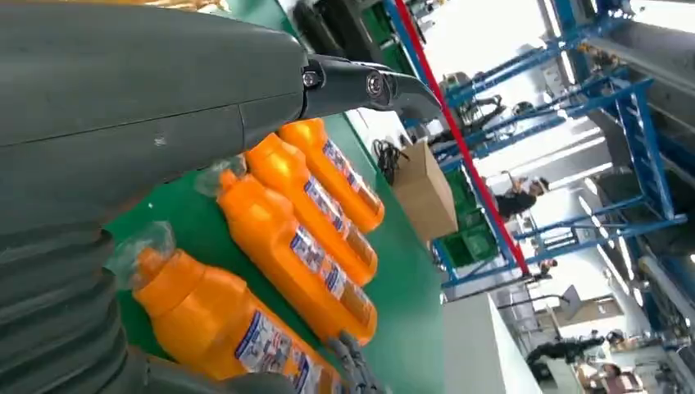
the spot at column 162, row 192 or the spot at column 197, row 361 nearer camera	the spot at column 197, row 361
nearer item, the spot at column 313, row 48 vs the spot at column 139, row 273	the spot at column 139, row 273
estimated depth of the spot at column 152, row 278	24.6 centimeters
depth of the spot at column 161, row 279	24.7 centimeters
